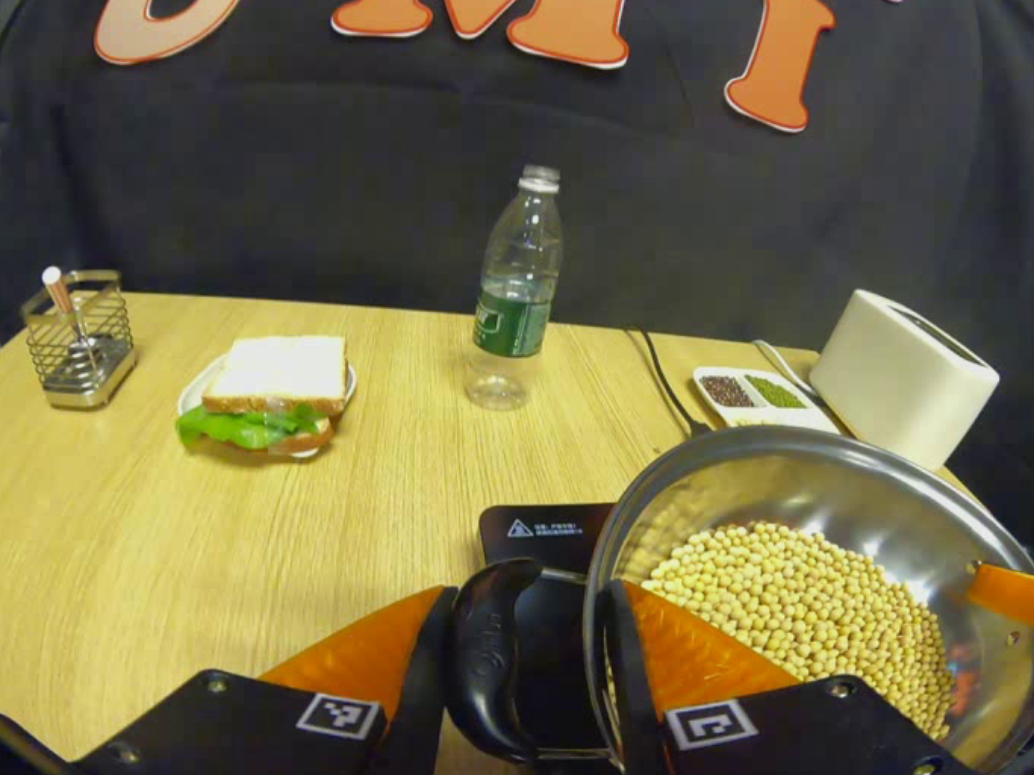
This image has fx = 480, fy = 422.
Input: Moving your eyes upward from the bottom of the picture, which do you hit first: the black side handle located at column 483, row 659 or the sandwich? Return JSON.
Output: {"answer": "the black side handle"}
Input: Would it be wrong to deny that the bottle located at column 524, row 242 is to the left of the sandwich, from the camera's perspective? Return JSON.
Output: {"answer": "no"}
Input: If I tell someone standing where the camera is to look left of the sandwich to find the black side handle, is that correct advice? Return JSON.
Output: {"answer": "no"}
Input: A laser rangefinder at the camera fires one pulse that strikes both the black side handle and the bottle located at column 524, row 242. Does the reflection off the black side handle come back later? Return JSON.
Output: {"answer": "no"}
